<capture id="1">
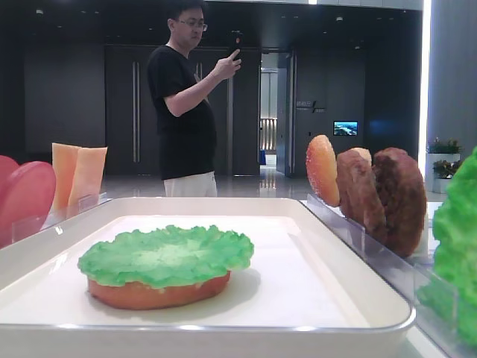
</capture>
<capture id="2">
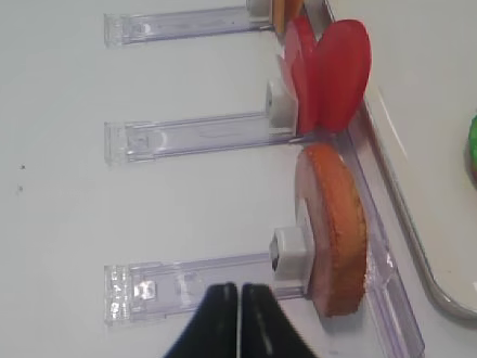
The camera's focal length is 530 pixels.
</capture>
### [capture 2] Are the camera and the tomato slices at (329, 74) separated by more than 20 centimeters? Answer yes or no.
Yes.

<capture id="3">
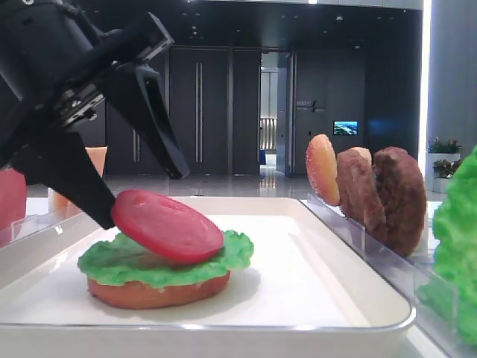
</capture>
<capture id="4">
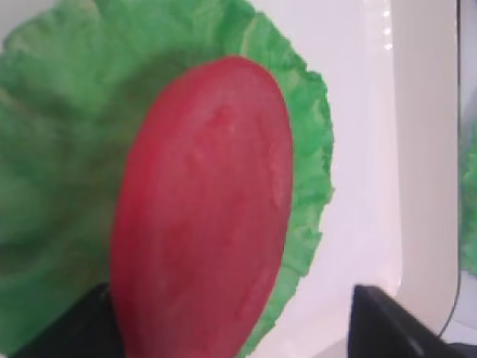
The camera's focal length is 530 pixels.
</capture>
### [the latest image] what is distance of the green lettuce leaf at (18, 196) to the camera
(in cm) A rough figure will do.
13

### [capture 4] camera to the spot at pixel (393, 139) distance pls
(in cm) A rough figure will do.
23

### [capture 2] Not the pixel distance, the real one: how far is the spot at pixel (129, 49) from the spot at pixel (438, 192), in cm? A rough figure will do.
29

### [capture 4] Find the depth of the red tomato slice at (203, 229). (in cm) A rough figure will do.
12

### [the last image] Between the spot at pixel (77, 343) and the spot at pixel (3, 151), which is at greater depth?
spot at pixel (3, 151)

